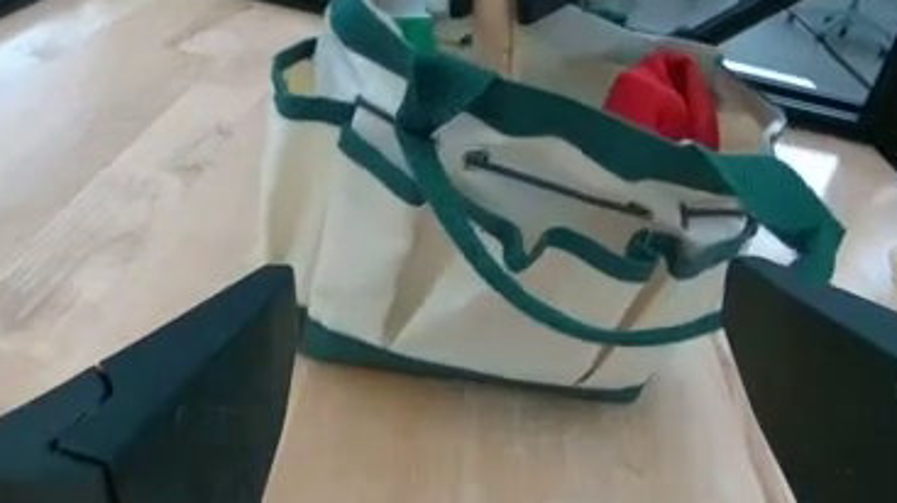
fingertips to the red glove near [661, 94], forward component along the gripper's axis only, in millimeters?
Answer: roughly 189 millimeters
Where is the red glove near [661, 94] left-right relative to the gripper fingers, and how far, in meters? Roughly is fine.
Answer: right: 0.08 meters
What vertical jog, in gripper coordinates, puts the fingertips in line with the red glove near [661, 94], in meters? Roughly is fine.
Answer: down: 0.03 meters
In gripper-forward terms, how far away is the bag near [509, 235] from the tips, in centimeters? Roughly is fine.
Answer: roughly 13 centimeters
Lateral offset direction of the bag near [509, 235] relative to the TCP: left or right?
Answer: right
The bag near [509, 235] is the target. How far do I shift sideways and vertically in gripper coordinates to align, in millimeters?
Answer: right: 14 millimeters, down: 57 millimeters
